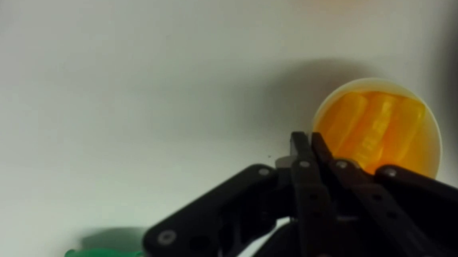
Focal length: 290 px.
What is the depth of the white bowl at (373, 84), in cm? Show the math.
True span: about 7.2 cm
Edges: (313, 121), (439, 130)
Span in the image = sqrt((439 - 313)^2 + (130 - 121)^2) = 126 px
Depth = focal length * true span / span in the image = 290 * 7.2 / 126 = 16.6 cm
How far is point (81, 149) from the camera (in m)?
0.210
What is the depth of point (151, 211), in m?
0.213
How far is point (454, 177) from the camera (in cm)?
19.9
